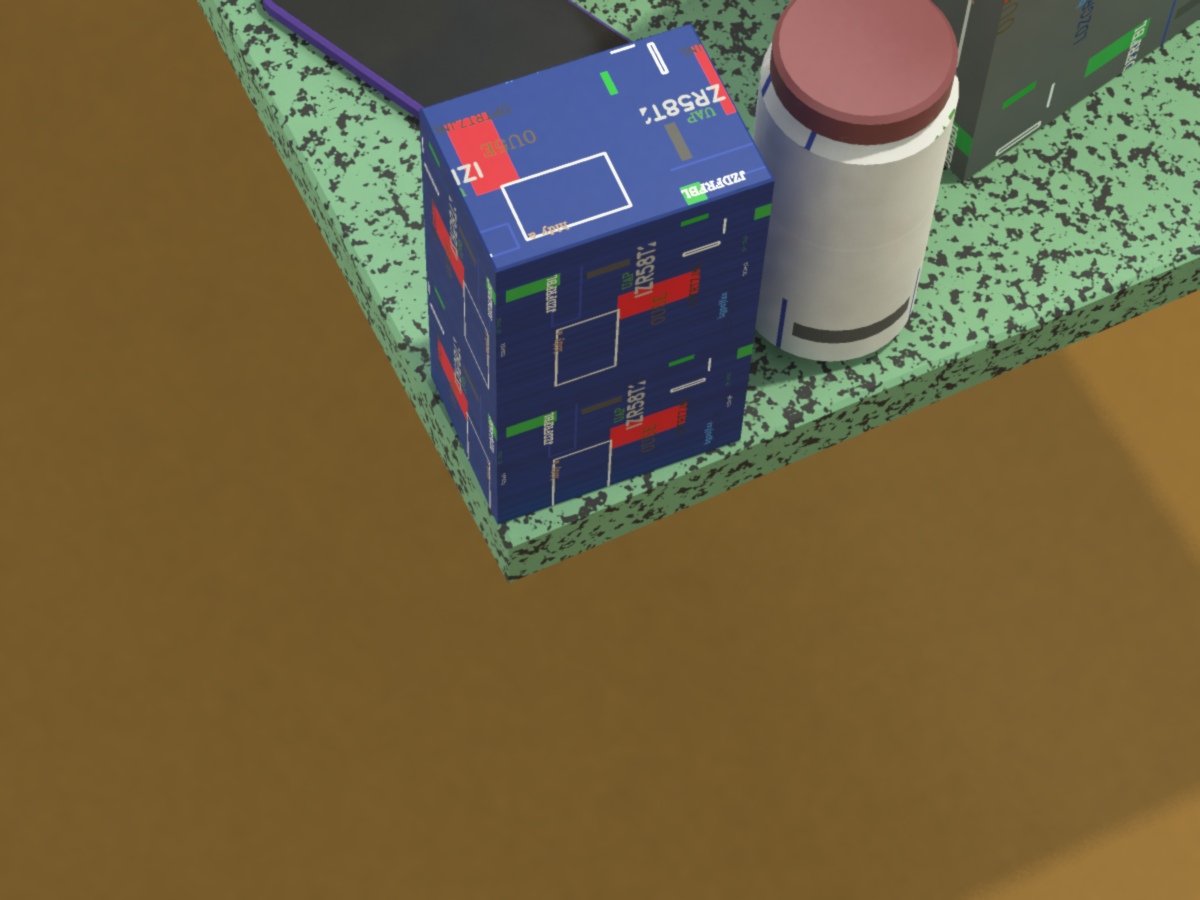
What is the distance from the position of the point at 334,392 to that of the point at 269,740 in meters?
0.250

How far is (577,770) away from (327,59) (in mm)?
797

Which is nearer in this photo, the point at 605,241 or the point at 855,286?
the point at 605,241

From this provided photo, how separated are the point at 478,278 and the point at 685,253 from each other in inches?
2.54

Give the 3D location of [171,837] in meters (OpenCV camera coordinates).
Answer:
(-0.258, 0.233, 1.820)

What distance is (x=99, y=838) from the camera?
1819 mm

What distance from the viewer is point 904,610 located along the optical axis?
6.261 ft

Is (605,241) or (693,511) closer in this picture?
(605,241)

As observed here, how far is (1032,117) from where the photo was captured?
43.78 inches

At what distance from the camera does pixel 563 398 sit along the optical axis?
3.217 feet

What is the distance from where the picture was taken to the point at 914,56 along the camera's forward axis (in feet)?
3.146

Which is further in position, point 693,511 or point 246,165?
point 246,165

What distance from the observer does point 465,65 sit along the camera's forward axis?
1.124 m

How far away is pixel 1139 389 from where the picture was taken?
1993 millimetres

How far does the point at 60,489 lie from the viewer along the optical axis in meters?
1.936

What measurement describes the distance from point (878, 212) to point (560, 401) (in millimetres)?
121

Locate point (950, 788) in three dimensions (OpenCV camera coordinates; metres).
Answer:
(0.214, 0.207, 1.849)
